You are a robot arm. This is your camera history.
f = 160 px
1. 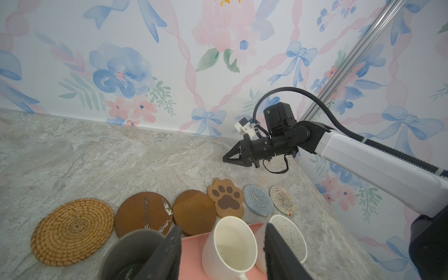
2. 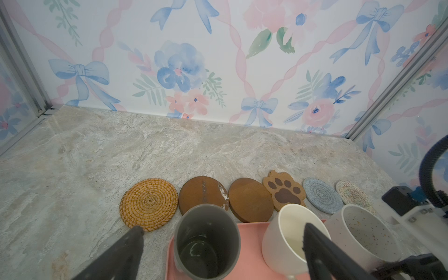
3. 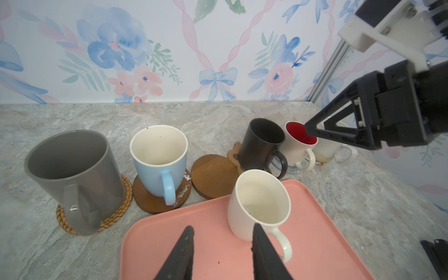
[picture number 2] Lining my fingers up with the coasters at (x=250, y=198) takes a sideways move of 2.9 inches to the right.
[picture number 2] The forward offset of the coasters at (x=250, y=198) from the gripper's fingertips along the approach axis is 8.4 inches.
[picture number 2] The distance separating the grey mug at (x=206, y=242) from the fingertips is 8.7 inches.
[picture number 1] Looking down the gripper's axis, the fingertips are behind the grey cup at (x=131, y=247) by 3.1 inches.
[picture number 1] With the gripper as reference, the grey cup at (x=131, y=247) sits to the left.
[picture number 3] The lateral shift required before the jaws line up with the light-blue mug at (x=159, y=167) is 3.2 inches to the left.
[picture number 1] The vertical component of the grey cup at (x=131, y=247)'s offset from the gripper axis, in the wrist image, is 5.4 inches down.
